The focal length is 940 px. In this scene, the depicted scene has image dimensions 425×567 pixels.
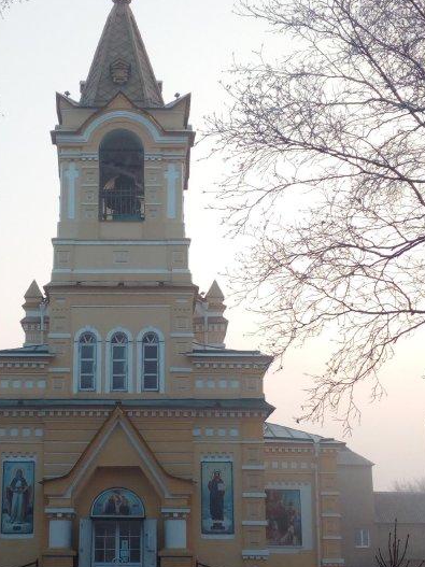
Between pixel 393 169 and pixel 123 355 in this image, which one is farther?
pixel 123 355

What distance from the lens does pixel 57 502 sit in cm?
2778

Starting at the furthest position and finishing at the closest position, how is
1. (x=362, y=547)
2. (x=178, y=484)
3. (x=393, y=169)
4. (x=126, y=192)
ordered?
(x=362, y=547), (x=126, y=192), (x=178, y=484), (x=393, y=169)

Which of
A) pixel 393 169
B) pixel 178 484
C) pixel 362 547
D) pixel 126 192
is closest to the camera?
pixel 393 169

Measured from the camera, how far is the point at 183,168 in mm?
33381

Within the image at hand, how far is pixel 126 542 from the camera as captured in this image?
28.5m

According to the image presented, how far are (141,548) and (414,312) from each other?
21.9m

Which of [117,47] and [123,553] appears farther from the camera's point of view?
[117,47]

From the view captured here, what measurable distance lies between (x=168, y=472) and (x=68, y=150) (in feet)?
38.9

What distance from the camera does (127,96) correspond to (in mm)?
33505

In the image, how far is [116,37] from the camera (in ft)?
117

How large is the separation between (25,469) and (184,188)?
37.3ft

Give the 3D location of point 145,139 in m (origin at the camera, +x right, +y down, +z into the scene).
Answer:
(-2.35, -4.98, 33.00)

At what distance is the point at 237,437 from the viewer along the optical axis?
1182 inches

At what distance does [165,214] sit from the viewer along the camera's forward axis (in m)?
32.5

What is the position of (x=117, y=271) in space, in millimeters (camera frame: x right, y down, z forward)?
(-3193, -390, 31592)

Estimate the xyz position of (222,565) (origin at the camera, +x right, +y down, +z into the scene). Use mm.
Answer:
(293, 8676, 28750)

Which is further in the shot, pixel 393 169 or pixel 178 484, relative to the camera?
pixel 178 484

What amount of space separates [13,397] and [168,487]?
5.85 meters

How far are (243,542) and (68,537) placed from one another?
5460 millimetres

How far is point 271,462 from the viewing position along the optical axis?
1272 inches

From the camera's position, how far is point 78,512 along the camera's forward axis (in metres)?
28.2

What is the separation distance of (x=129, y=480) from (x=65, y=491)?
6.72 feet
